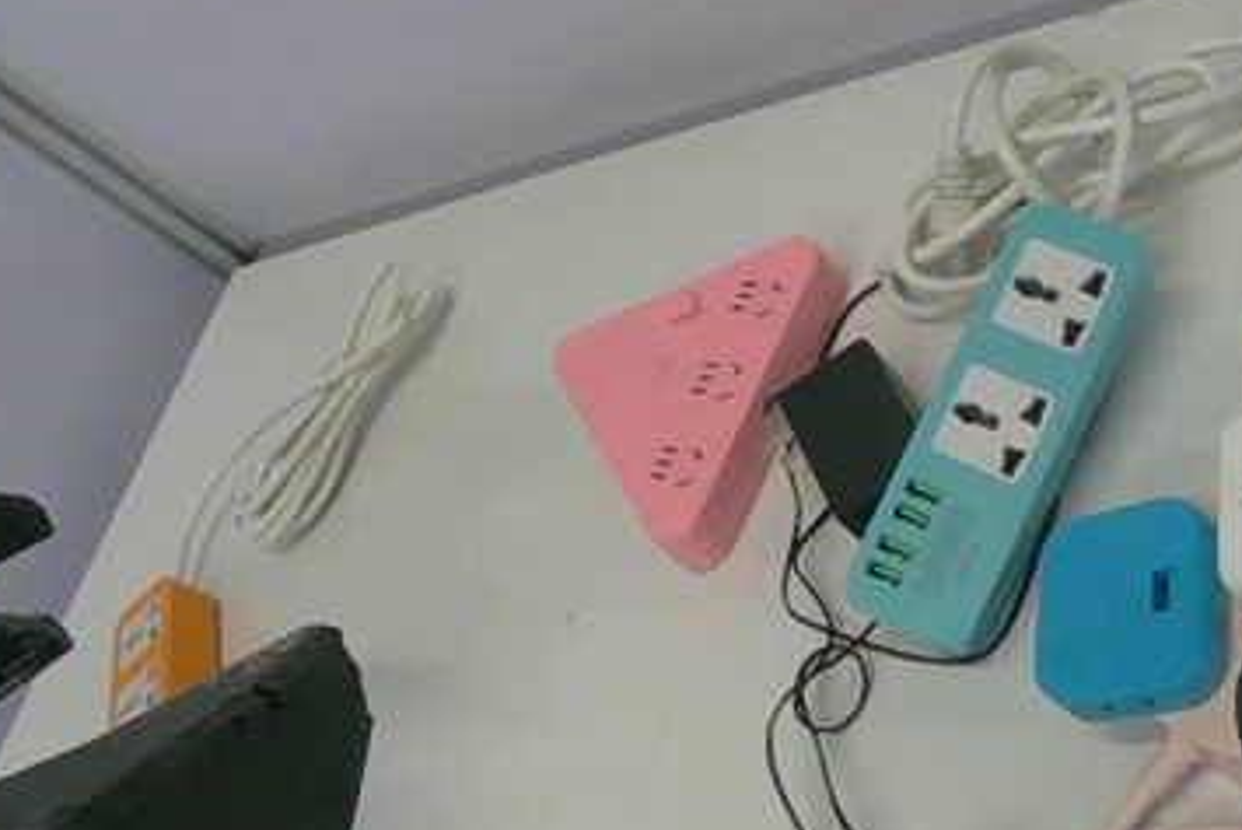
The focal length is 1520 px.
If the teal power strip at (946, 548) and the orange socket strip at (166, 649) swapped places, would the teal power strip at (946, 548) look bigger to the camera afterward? no
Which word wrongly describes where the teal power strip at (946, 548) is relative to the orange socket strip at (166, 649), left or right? left
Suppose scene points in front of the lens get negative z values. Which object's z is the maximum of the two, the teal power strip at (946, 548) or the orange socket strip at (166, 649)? the teal power strip
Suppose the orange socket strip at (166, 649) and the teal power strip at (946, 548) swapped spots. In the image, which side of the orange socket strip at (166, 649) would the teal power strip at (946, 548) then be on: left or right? left
